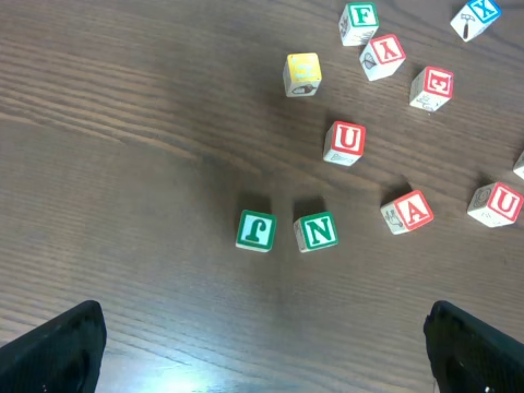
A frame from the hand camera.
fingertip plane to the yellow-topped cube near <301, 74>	29 cm
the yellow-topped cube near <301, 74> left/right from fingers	right by 4 cm
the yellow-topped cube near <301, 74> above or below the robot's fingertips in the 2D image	above
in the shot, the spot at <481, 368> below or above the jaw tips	below
